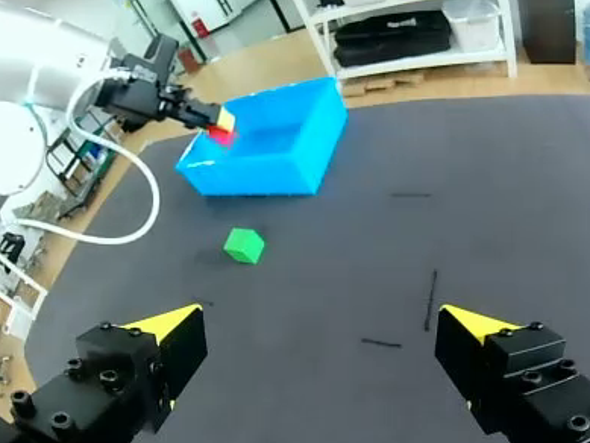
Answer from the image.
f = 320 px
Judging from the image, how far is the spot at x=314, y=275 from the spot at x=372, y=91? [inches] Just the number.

70.0

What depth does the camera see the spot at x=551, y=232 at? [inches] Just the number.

8.9

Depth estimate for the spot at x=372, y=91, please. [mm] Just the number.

1825

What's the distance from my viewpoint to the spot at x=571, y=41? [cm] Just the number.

106.6

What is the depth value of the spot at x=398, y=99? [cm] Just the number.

166.0

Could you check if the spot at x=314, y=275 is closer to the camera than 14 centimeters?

No

